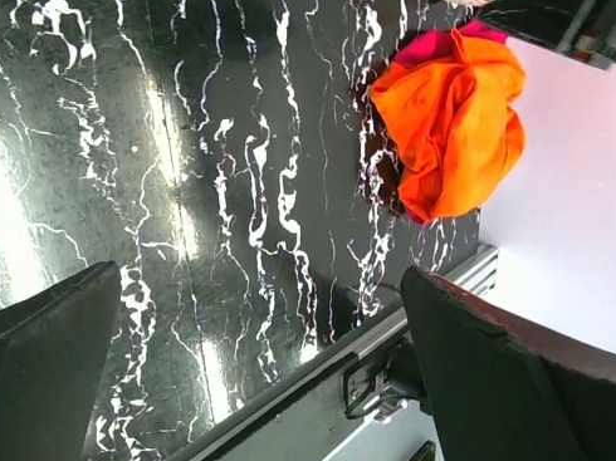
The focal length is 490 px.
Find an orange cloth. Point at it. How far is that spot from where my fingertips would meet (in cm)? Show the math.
Where the fingertips would meet: at (262, 278), depth ≈ 14.9 cm
Orange cloth: at (451, 122), depth ≈ 52.7 cm
Ahead = object depth - fingertip depth = 52.7 - 14.9 = 37.8 cm
Right of the fingertips ≈ 20.0 cm
Down from the fingertips ≈ -11.9 cm
Straight-line distance = √(ahead² + right² + down²) = √(37.8² + 20.0² + (-11.9)²) = 44.4 cm
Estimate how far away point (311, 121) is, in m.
0.47
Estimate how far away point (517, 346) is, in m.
0.09
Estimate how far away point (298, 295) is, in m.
0.52
